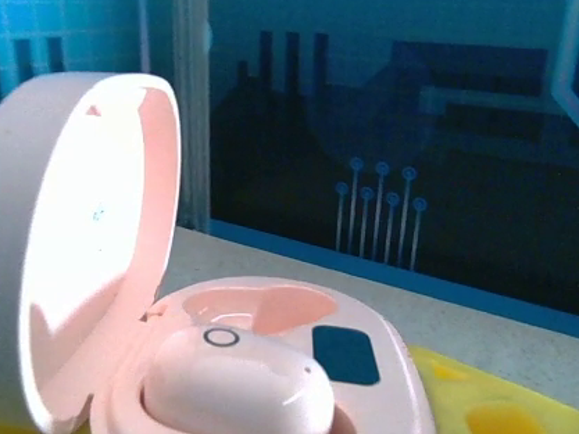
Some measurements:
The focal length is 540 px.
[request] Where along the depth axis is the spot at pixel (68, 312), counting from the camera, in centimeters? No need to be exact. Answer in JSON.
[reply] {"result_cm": 7}
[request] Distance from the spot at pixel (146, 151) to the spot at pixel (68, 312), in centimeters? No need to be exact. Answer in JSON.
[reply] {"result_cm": 3}
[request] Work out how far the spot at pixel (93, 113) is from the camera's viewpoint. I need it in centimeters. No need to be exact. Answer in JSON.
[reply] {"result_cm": 7}
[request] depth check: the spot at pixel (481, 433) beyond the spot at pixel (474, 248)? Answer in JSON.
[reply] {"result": false}
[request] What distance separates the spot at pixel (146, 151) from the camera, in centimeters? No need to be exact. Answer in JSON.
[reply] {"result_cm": 9}
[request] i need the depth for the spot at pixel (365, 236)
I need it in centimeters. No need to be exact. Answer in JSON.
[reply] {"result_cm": 77}
